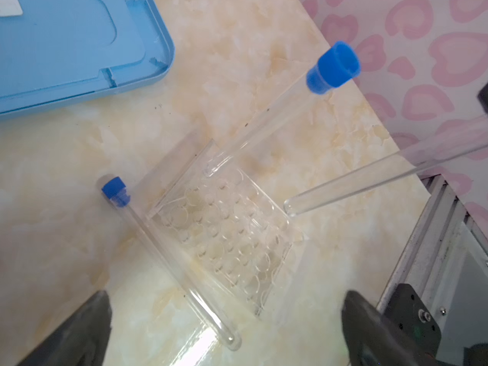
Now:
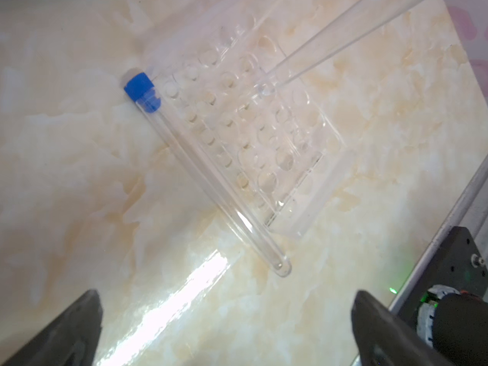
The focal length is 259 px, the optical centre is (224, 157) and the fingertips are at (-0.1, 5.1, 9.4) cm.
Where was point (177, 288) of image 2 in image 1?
out of view
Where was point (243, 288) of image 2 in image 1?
[199, 364]
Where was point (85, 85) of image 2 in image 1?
[62, 195]
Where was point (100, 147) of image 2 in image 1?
[71, 246]
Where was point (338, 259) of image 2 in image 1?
[288, 327]
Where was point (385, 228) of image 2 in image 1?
[333, 292]
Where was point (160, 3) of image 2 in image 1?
[125, 125]
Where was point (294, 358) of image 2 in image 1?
out of view
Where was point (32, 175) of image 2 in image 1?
[11, 276]
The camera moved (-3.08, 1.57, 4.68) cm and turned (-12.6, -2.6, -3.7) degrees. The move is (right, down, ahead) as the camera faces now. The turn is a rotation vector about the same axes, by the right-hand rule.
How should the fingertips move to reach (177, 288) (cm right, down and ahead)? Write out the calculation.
Same point in image 1: out of view, so can't triangulate
Depth by eye ≈ 16.1 cm
Right of the camera ≈ -2.9 cm
Down from the camera ≈ 7.6 cm
Offset = (right, down, depth) - fingertips = (-2.9, 7.6, 16.1) - (-0.1, 5.1, 9.4) = (-2.8, 2.5, 6.7) cm
Between the fingers? no
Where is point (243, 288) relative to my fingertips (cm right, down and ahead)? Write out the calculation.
Same point in image 1: (199, 364)
Lens distortion: small
Corrected for the turn = (199, 364) rotated by (12.6, 2.6, 3.7) degrees = (203, 282)
Parallax in x = 203 - 243 = -40 px
Pixels from centre = 203 - 224 = -21 px
Depth = (focal length * move right - pixels from centre * move ahead) / parallax = (259 * (-3.08) - (-21) * 4.68) / (-40) = (-797.72 - (-98.28)) / (-40) = -699.44 / (-40) = 17.5 cm
Right of the camera ≈ 1.3 cm
Down from the camera ≈ 8.3 cm
Offset = (right, down, depth) - fingertips = (1.3, 8.3, 17.5) - (-0.1, 5.1, 9.4) = (1.4, 3.2, 8.1) cm
Between the fingers? no
